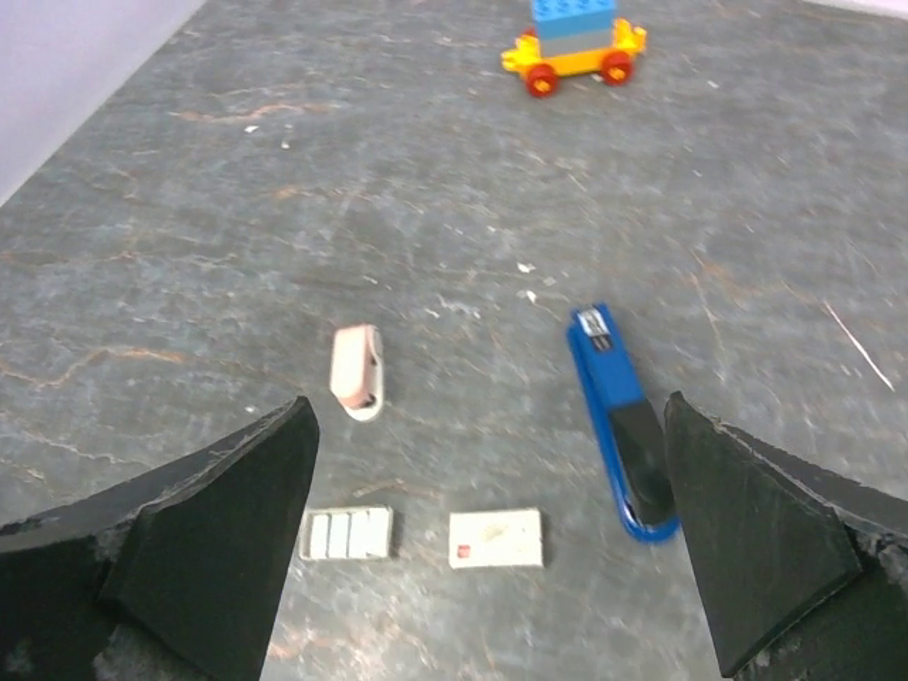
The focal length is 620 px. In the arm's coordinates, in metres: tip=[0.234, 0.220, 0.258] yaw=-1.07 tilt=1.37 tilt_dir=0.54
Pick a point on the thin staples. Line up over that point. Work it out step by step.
Thin staples: at (346, 534)
Where the gripper would land: (560, 558)
Offset right in the picture ≈ -0.134 m
Offset up in the picture ≈ 0.016 m
Picture right, in the arm's axes = (cos(yaw), sin(yaw)) = (cos(-1.07), sin(-1.07)) = (0.480, -0.877)
Picture up, in the arm's axes = (-sin(yaw), cos(yaw)) = (0.877, 0.480)
Move = offset right × picture right + offset up × picture up = -0.134 × (0.480, -0.877) + 0.016 × (0.877, 0.480) = (-0.050, 0.125) m
New position = tip + move = (0.234, 0.220) + (-0.050, 0.125) = (0.184, 0.345) m
Length of the move = √((-0.050)² + 0.125²) = 0.135 m
Lined up already (within 0.02 m)? 0.135 ≥ 0.02, so no
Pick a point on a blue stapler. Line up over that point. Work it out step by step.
Blue stapler: at (620, 420)
Where the gripper would land: (560, 558)
Offset right in the picture ≈ 0.041 m
Offset up in the picture ≈ 0.067 m
Picture right, in the arm's axes = (cos(yaw), sin(yaw)) = (cos(-1.07), sin(-1.07)) = (0.480, -0.877)
Picture up, in the arm's axes = (-sin(yaw), cos(yaw)) = (0.877, 0.480)
Move = offset right × picture right + offset up × picture up = 0.041 × (0.480, -0.877) + 0.067 × (0.877, 0.480) = (0.078, -0.004) m
New position = tip + move = (0.234, 0.220) + (0.078, -0.004) = (0.312, 0.216) m
Length of the move = √(0.078² + (-0.004)²) = 0.078 m
Lined up already (within 0.02 m)? 0.078 ≥ 0.02, so no
